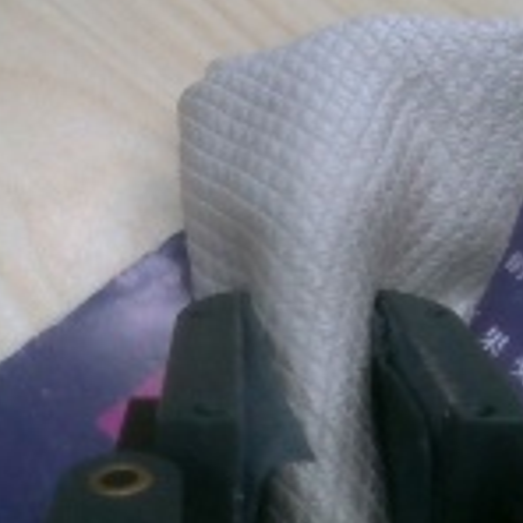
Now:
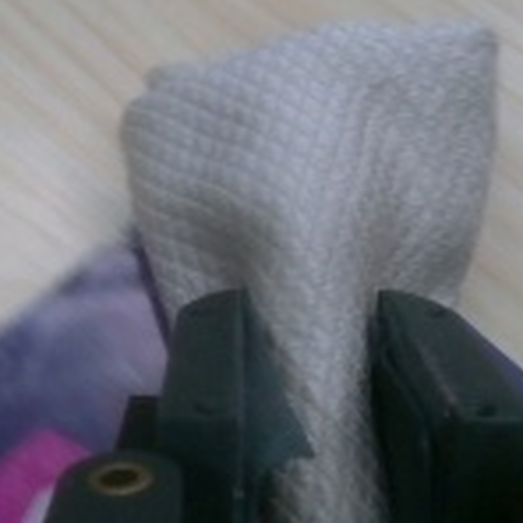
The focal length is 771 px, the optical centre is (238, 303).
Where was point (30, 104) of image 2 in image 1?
[184, 51]
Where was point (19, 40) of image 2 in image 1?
out of view
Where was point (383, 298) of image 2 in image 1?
on the gripper
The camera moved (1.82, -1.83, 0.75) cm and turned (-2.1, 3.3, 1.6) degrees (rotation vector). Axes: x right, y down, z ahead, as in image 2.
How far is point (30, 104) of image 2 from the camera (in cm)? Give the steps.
Same point in image 1: (184, 51)
Lens distortion: small
Without the rotation = (184, 51) rotated by (2.1, -3.3, -1.6) degrees = (131, 20)
Parallax in x = 131 - 30 = 101 px
Pixels from centre = 131 - 238 = -107 px
Depth = (focal length * move right - pixels from centre * move ahead) / parallax = (771 * 1.82 - (-107) * 0.75) / 101 = (1403.22 - (-80.25)) / 101 = 1483.47 / 101 = 14.7 cm
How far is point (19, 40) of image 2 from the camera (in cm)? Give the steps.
Same point in image 1: out of view, so can't triangulate
Depth by eye ~ 15.2 cm
